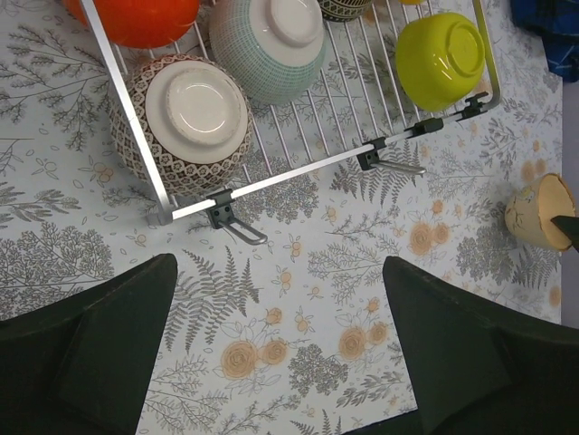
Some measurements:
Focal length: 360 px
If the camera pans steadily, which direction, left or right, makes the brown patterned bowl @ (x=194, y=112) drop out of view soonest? right
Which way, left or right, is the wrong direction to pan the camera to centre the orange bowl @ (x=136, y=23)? right
